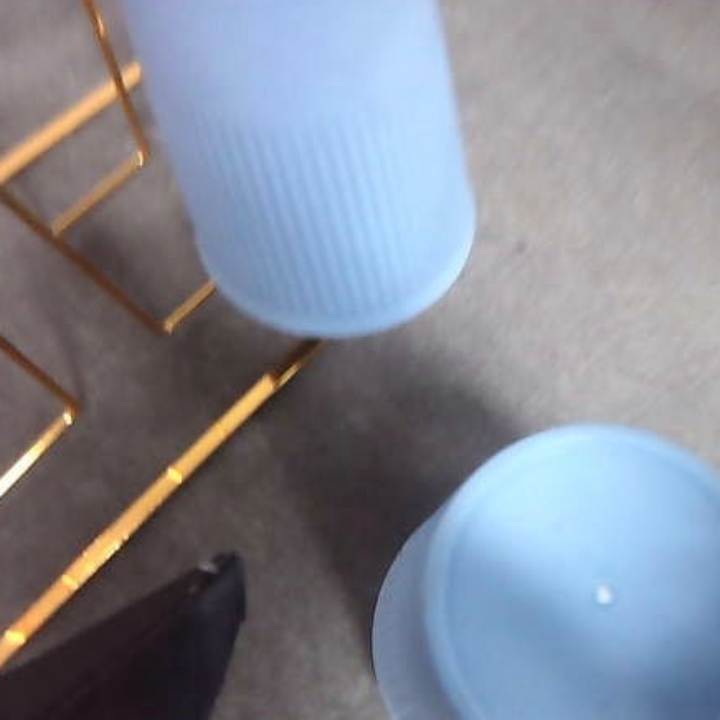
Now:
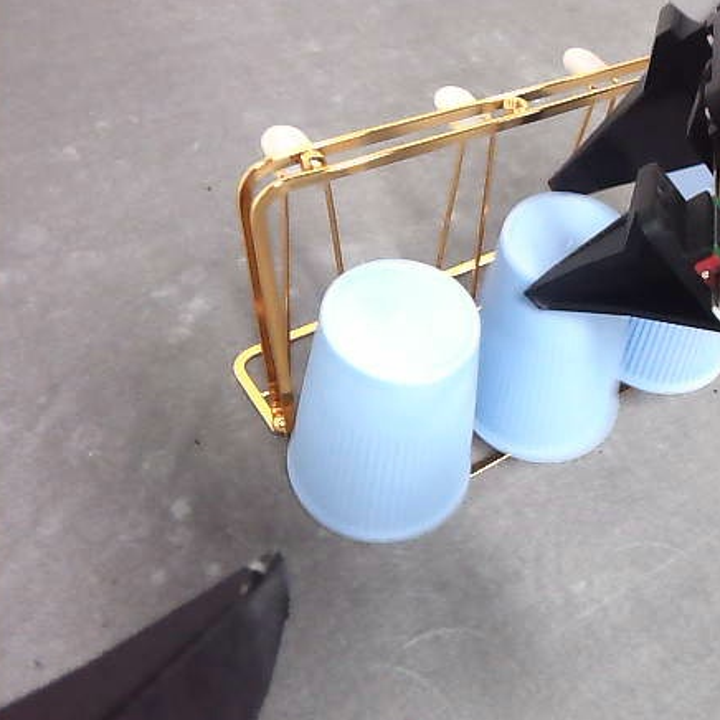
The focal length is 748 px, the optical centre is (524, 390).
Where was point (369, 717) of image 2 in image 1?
out of view
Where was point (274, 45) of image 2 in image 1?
out of view
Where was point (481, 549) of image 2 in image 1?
hidden
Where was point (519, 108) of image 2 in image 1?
out of view
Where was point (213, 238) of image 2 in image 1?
out of view
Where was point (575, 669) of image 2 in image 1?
out of view
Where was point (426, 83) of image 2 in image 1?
out of view
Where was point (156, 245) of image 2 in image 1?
out of view
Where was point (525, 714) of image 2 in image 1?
out of view
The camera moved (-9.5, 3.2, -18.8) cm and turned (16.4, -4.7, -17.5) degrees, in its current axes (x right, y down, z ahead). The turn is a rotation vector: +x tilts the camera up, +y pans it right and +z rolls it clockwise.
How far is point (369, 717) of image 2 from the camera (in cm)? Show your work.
In image 1: out of view, so can't triangulate
Estimated depth: about 33.3 cm
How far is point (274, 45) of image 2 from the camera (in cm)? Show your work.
In image 1: out of view, so can't triangulate
Estimated depth: about 57.9 cm
